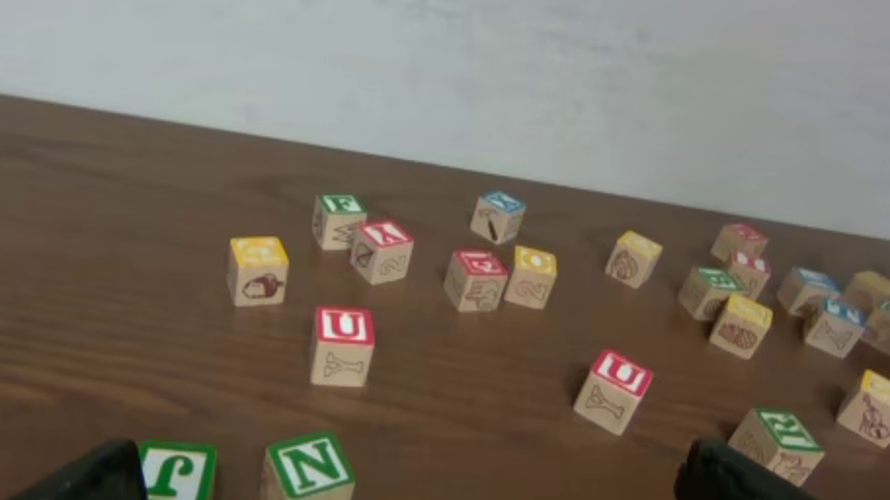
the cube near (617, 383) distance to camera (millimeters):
347
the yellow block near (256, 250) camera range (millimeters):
382
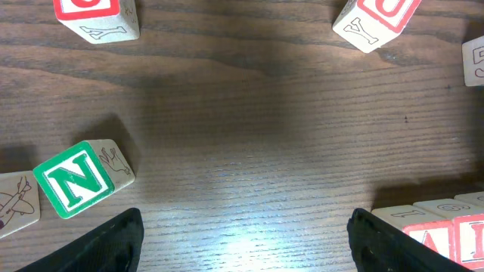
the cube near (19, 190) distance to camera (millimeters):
131
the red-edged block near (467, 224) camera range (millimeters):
137
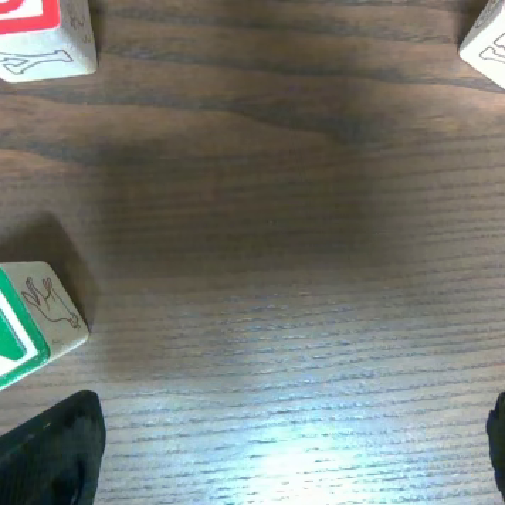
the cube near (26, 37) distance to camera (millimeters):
121
